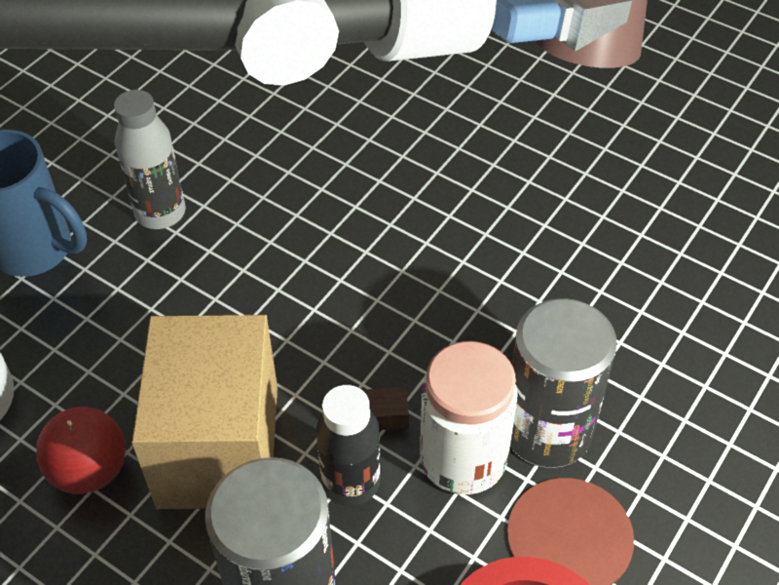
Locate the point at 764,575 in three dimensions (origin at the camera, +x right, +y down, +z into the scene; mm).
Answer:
(255, 192, 779)

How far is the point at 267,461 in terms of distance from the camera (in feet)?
2.327

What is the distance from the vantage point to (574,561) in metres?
0.782

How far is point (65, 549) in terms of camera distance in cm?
79.3

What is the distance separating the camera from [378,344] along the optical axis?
896 mm

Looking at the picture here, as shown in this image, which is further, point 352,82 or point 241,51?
point 352,82

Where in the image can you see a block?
(389, 407)

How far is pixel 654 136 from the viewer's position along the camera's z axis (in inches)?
40.73

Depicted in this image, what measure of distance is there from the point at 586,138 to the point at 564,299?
1.001 feet

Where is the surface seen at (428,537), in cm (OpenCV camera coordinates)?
(2.7, 17.0, 79.7)

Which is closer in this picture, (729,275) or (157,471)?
(157,471)

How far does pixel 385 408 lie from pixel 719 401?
0.828 feet

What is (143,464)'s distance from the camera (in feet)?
2.491

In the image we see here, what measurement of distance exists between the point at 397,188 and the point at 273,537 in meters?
0.403

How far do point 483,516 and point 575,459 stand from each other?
80 millimetres

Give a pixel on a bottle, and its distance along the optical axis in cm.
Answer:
(349,447), 75.2 cm

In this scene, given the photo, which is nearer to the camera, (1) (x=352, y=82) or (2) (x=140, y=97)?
(2) (x=140, y=97)

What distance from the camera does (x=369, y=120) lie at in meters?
1.048

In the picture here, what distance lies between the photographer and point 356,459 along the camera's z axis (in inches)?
29.97
